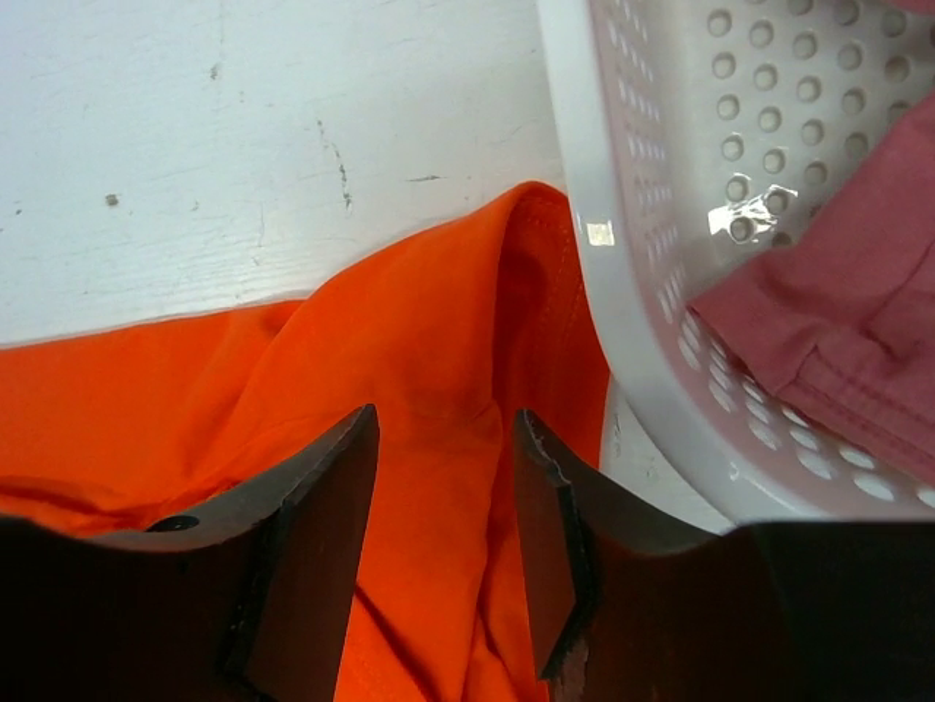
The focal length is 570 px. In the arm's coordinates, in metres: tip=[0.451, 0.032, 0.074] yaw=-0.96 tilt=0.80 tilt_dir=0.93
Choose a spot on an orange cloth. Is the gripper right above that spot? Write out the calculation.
Orange cloth: pixel (459, 328)
Where the gripper would land: (483, 397)
Error right in the image ≈ -0.006 m
Error up in the image ≈ 0.023 m
Image right, in the arm's axes = (cos(yaw), sin(yaw)) = (cos(-0.96), sin(-0.96)) = (0.574, -0.819)
Image up, in the arm's axes = (-sin(yaw), cos(yaw)) = (0.819, 0.574)
Move = error right × image right + error up × image up = -0.006 × (0.574, -0.819) + 0.023 × (0.819, 0.574) = (0.015, 0.018) m
Goal = tip + move = (0.451, 0.032) + (0.015, 0.018) = (0.466, 0.050) m
Distance to move = √(0.015² + 0.018²) = 0.023 m
Lined up (within 0.02 m)? 0.023 ≥ 0.02, so no
